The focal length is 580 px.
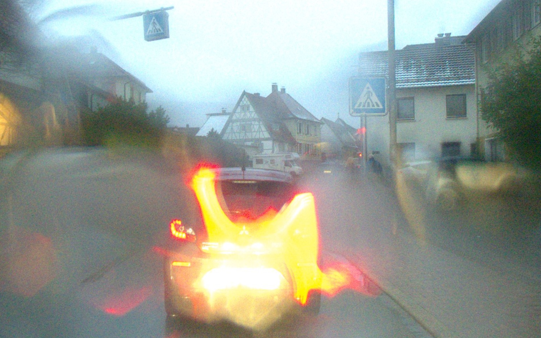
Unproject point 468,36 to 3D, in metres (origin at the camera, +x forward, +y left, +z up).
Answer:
(30.19, -10.17, 6.49)

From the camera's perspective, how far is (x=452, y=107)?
36.5 meters

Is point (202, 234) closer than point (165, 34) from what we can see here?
Yes

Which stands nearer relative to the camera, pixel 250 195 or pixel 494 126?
pixel 250 195

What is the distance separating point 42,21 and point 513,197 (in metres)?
13.4

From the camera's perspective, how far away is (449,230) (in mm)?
12709

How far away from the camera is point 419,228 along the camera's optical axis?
12.8 meters

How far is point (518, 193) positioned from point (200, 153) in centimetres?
2334

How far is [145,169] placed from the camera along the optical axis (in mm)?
28825

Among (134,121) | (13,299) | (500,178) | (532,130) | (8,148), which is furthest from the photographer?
(134,121)

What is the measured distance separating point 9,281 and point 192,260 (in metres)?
3.28

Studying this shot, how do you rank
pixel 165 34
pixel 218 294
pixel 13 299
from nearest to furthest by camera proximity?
pixel 218 294 → pixel 13 299 → pixel 165 34

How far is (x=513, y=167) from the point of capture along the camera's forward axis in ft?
49.8

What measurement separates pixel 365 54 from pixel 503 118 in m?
26.9

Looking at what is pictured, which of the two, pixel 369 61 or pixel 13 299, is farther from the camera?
pixel 369 61

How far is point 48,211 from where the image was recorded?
61.7ft

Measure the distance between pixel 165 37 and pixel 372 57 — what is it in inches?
971

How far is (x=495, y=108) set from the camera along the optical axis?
15489mm

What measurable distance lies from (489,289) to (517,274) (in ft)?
3.18

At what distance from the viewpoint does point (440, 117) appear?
36482mm

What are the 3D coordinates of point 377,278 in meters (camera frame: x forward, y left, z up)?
(7.90, -1.44, -1.42)

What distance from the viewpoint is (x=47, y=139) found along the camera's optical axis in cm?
2030

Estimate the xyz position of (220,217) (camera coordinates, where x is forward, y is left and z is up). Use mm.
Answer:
(5514, 478, -447)
